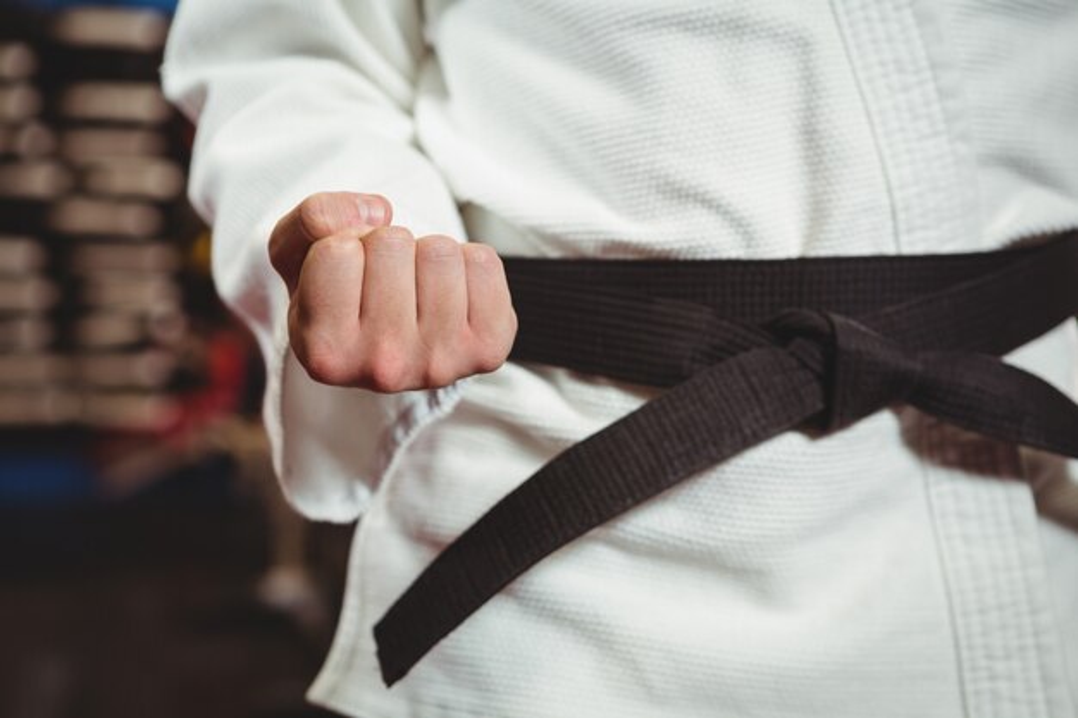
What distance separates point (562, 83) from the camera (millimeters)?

598 mm or so.

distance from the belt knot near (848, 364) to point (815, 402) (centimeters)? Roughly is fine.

Estimated: 2 cm.

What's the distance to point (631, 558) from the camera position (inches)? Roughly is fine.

Maybe 23 in.

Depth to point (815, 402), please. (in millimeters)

Depth: 566 mm.

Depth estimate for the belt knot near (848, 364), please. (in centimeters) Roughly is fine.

I'd say 56 cm.

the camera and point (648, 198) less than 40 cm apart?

no

